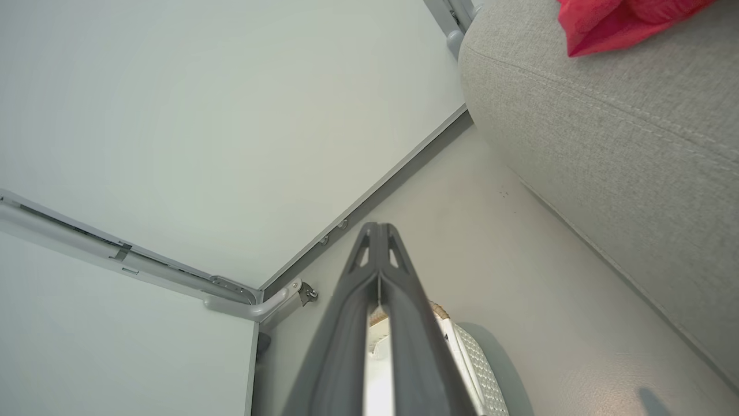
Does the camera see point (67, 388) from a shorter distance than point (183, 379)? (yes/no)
yes

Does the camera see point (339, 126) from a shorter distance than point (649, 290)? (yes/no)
no

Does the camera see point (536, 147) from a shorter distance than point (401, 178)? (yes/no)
yes

